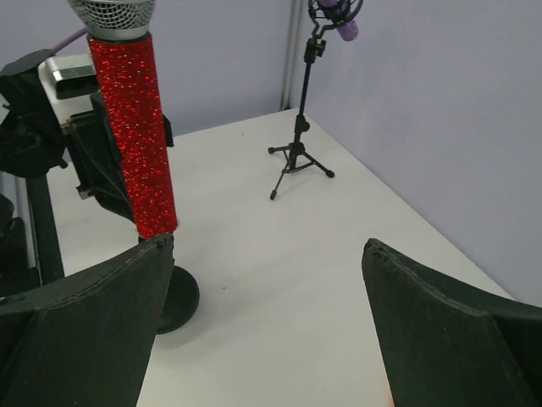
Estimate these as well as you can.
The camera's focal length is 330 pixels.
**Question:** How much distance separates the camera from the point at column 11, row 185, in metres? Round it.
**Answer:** 0.71

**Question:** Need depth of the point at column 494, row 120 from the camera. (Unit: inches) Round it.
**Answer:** 22

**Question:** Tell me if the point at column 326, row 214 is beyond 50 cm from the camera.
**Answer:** Yes.

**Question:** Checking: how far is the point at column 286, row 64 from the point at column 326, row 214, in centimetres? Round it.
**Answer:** 50

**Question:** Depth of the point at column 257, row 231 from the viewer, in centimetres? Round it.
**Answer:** 67

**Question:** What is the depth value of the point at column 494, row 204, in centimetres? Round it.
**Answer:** 59

